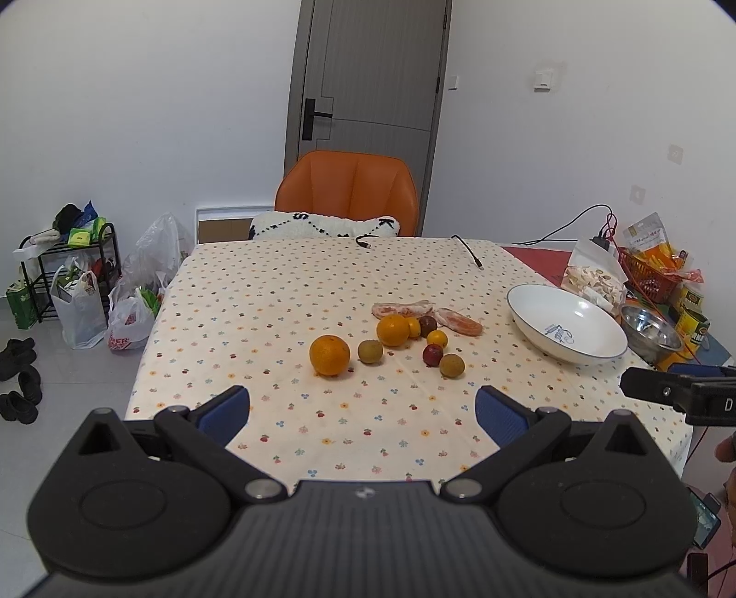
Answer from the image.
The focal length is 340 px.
> Find which of point (x=273, y=370) and point (x=394, y=294) lies farther from the camera.
1) point (x=394, y=294) 2) point (x=273, y=370)
1
> Is point (x=484, y=110) less than 350 cm away from where the picture was taken?
1) No 2) Yes
2
> From where this photo was taken, how far away is point (x=481, y=498)?
1) 5.7 cm 2) 3.0 cm
1
